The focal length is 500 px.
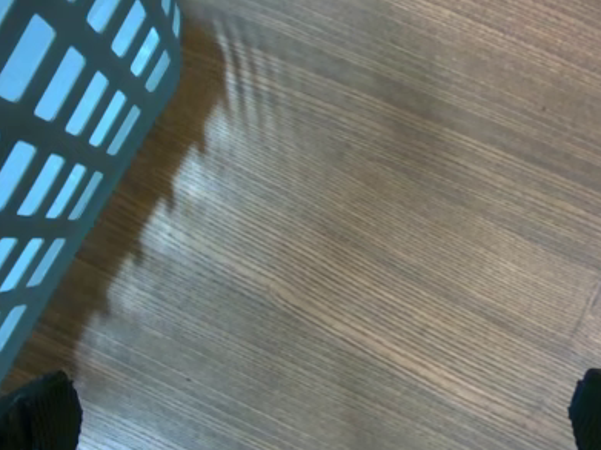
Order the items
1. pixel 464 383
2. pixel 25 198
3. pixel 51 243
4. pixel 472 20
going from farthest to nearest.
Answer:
pixel 472 20 > pixel 464 383 > pixel 51 243 > pixel 25 198

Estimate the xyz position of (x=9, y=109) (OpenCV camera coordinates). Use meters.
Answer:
(-0.089, -0.036, 0.158)

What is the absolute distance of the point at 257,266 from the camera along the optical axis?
0.287 metres

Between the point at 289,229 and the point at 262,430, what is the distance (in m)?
0.113

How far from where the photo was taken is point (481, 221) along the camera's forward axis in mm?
281

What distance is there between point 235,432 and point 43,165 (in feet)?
0.569

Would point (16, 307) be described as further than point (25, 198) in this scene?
Yes

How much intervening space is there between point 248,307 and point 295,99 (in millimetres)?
125

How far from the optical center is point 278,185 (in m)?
0.291

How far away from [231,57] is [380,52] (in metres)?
0.089

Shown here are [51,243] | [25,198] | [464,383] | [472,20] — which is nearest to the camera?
[25,198]

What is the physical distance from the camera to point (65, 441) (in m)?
0.094

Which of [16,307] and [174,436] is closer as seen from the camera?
[16,307]

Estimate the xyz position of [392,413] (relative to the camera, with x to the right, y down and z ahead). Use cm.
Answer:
(5.1, 10.5, 27.4)

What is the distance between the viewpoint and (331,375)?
0.278m

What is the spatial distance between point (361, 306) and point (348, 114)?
11.2 cm

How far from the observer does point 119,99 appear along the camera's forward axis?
22.3 centimetres

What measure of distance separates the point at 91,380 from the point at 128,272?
0.208 feet

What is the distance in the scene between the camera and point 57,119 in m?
0.185

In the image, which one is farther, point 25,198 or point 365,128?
point 365,128

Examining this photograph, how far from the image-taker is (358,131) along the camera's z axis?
0.291 m

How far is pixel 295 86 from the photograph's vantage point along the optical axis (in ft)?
0.974

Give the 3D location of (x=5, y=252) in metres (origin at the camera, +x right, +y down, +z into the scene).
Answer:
(-0.113, 0.011, 0.197)
